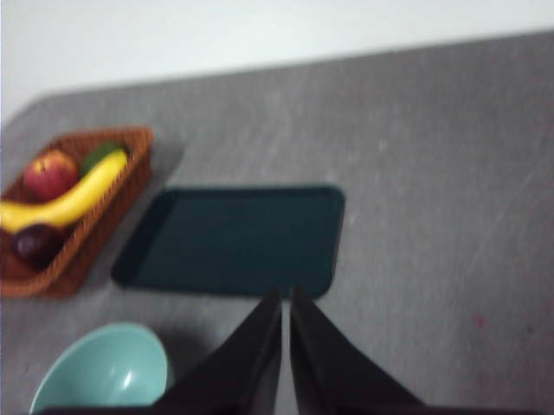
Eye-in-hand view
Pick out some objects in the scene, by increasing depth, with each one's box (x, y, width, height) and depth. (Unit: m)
1. mint green bowl: [30, 323, 141, 90], 0.368 m
2. brown basket: [0, 126, 153, 172], 0.448 m
3. dark purple fruit: [11, 224, 53, 45], 0.465 m
4. yellow banana: [0, 150, 127, 83], 0.514 m
5. red apple: [23, 150, 56, 51], 0.544 m
6. green avocado: [80, 141, 46, 36], 0.566 m

